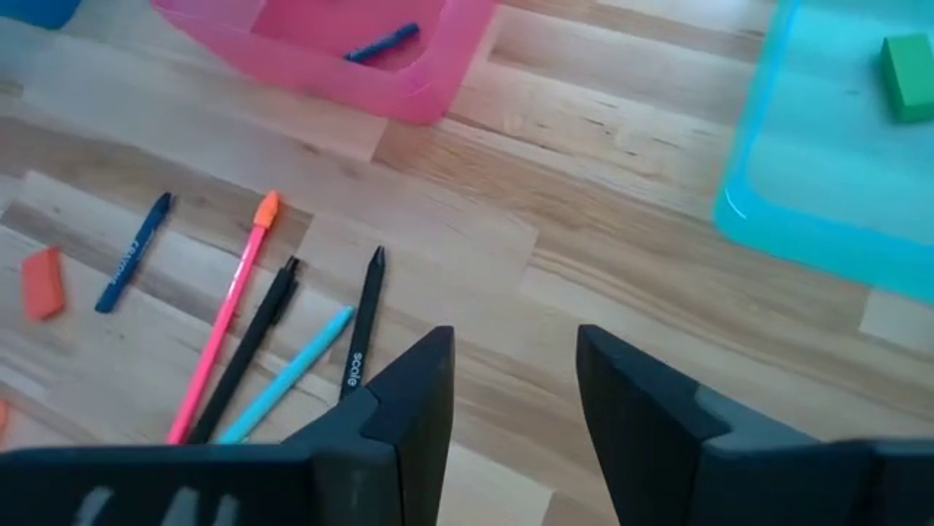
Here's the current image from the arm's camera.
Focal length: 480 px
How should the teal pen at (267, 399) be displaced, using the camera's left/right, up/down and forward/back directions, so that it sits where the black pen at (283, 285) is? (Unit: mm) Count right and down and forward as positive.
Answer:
+3, -65, +16
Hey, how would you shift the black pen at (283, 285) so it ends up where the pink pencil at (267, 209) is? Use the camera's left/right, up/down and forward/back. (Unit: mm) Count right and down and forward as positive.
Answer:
-16, -48, +13
